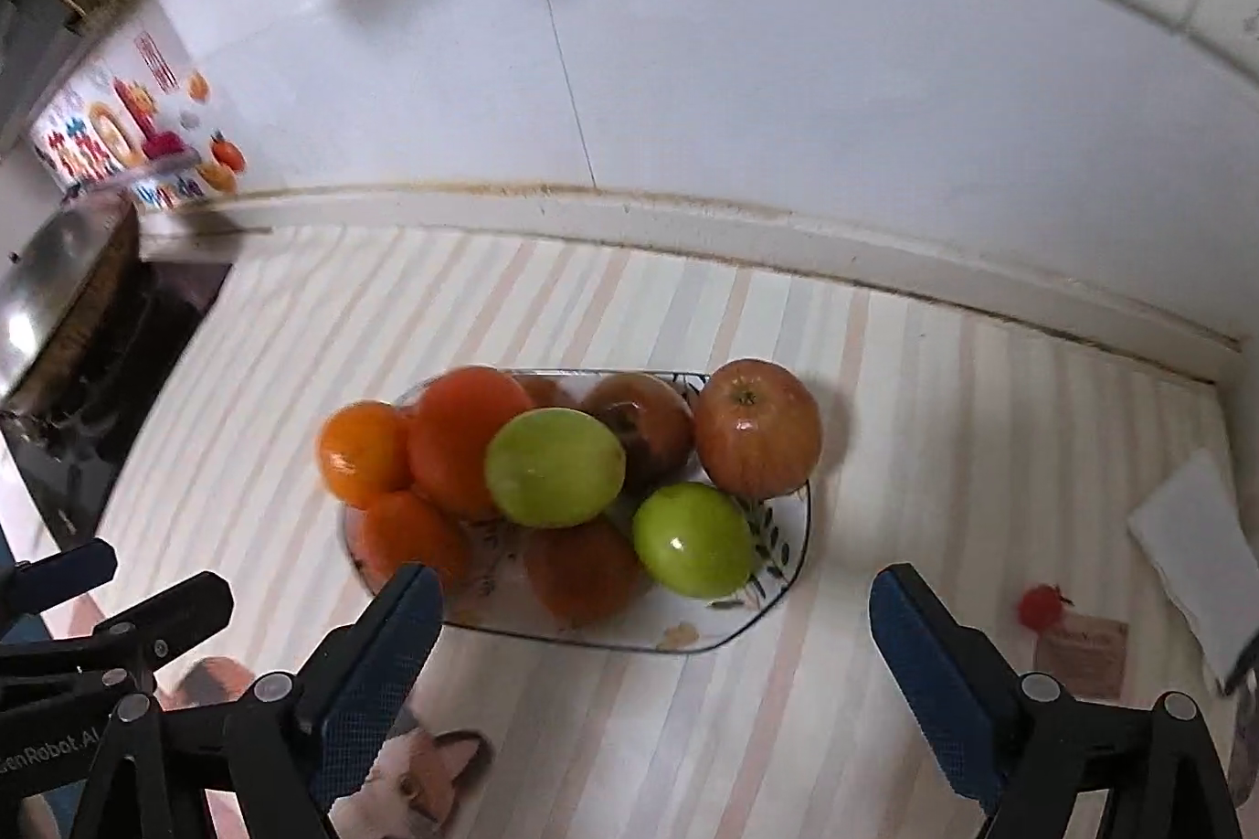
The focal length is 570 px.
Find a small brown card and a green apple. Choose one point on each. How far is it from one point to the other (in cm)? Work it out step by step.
Small brown card: pixel (1081, 652), depth ≈ 24.1 cm
Green apple: pixel (691, 536), depth ≈ 25.4 cm
Gap across the image ≈ 25.0 cm
Depth gap = 25.4 - 24.1 = 1.3 cm
Distance = √(gap across the image² + depth gap²) = √(25.0² + 1.3²) = 25.0 cm
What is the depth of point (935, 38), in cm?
22.0
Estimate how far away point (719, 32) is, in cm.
26.1
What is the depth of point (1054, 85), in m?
0.209
